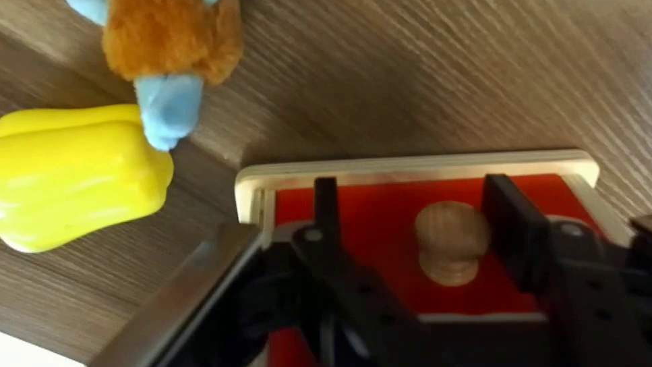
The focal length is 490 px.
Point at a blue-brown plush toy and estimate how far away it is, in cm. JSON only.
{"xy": [164, 25], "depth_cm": 13.8}
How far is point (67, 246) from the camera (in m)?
0.23
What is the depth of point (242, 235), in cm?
12.1
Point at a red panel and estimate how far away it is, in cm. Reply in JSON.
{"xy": [381, 212], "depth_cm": 18.4}
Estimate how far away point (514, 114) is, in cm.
19.8
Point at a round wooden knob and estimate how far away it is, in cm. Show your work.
Location: (451, 241)
Endpoints: (452, 201), (452, 287)
Apparent size = 287 - 201 = 86 px
True size ≈ 2.8 cm
Distance = focal length · true size / apparent size = 490 · 2.8 / 86 = 16.0 cm
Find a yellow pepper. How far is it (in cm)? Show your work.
Location: (71, 175)
Endpoints: (45, 109), (89, 232)
Apparent size = √((89 - 45)² + (232 - 109)²) = 131 px
True size ≈ 4.6 cm
Distance = focal length · true size / apparent size = 490 · 4.6 / 131 = 17.2 cm
